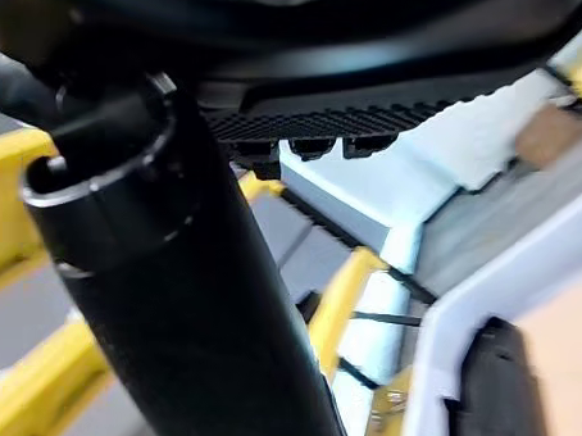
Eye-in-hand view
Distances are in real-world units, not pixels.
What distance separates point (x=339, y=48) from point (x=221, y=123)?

0.027 metres

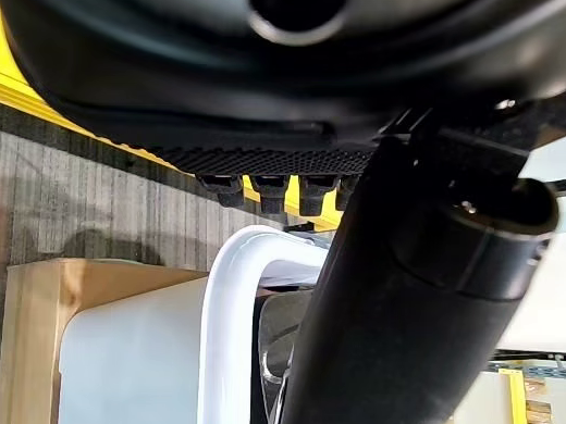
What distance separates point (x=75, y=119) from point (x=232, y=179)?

0.061 metres

